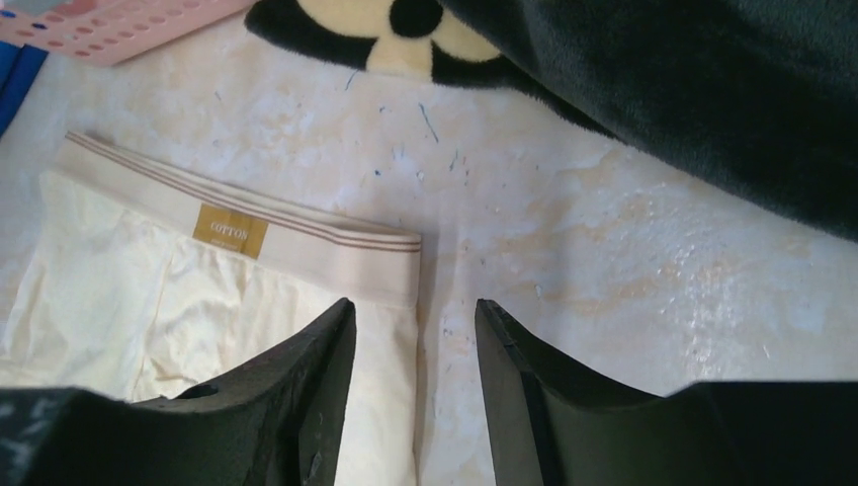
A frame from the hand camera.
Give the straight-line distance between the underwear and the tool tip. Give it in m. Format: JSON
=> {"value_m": 0.214}
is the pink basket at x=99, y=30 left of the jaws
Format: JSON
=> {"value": true}
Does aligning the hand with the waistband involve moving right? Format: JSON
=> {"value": false}
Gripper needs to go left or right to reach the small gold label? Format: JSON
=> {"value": "left"}
